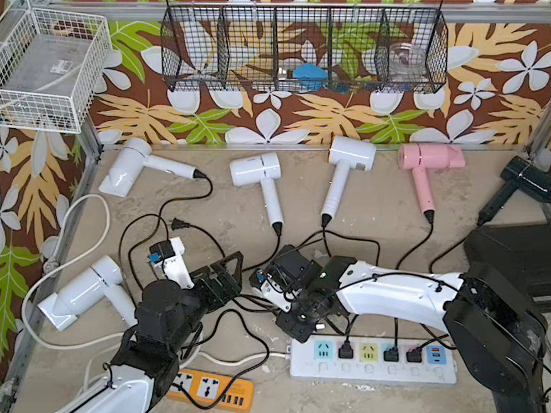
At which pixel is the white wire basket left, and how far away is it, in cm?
(43, 71), 86.5 cm
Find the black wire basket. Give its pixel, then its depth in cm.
(223, 41), 98.3 cm
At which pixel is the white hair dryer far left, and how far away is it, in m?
(134, 155), 1.142 m
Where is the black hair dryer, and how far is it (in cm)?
(524, 175), 110.9 cm
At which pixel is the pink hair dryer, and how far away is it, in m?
(417, 158), 1.136 m
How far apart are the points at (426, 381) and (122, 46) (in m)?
0.939
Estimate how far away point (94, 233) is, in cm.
106.3
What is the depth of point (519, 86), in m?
1.130
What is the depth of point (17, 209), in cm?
93.8
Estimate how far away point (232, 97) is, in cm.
115.5
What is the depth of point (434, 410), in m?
0.829
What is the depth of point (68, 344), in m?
0.888
